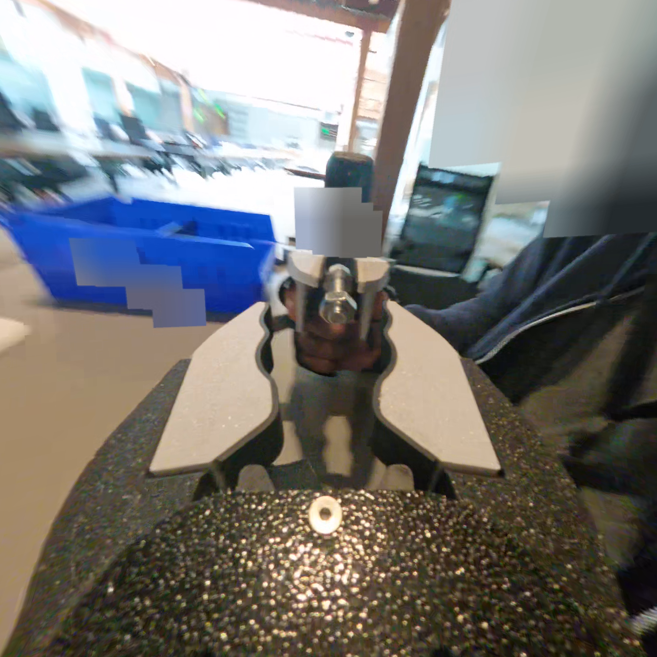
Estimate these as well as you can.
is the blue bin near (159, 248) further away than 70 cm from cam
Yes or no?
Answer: No
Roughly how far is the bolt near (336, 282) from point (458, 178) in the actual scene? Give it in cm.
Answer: roughly 167.5 cm
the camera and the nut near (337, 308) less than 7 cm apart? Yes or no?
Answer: No
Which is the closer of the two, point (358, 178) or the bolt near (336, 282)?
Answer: Should be the bolt near (336, 282).
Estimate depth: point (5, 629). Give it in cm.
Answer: It's roughly 13.0 cm from the lens.
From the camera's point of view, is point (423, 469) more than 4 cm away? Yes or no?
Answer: Yes
